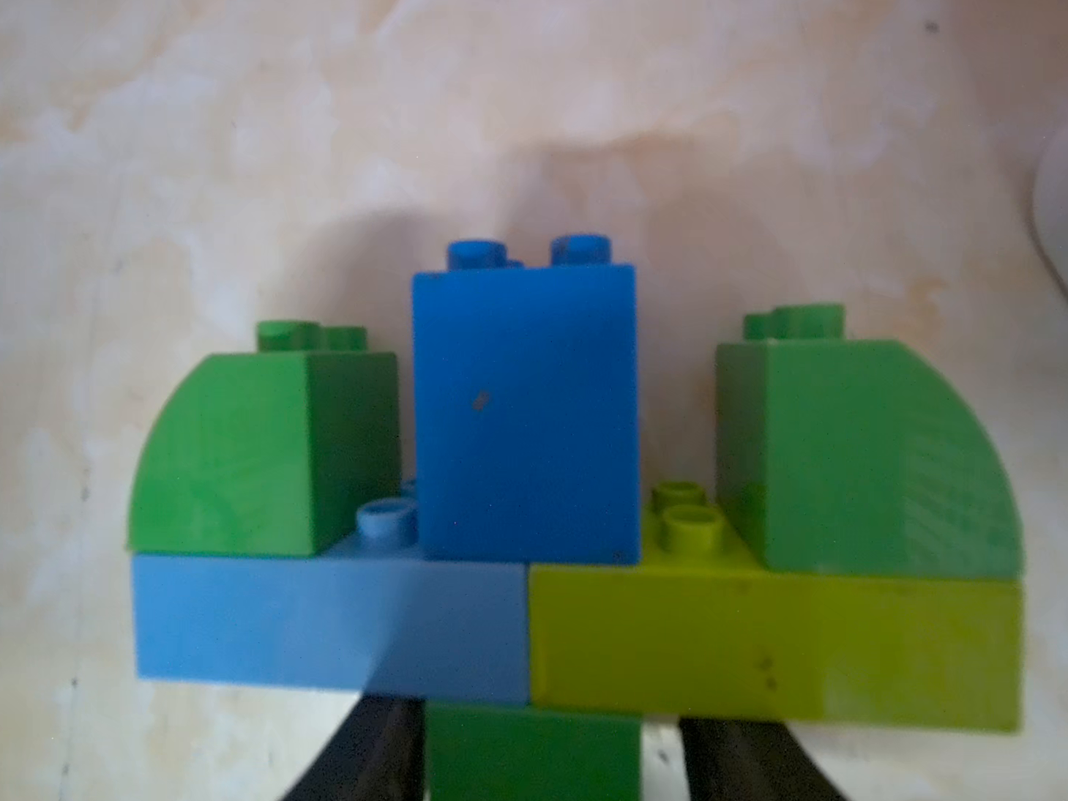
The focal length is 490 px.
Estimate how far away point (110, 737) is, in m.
0.116
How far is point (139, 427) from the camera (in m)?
0.113
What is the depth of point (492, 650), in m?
0.069
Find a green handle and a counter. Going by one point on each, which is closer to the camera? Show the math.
Green handle: at (532, 769), depth ≈ 6.9 cm
Counter: at (68, 131), depth ≈ 11.3 cm
Compare the depths: 6.9 < 11.3
Closer to the camera: green handle
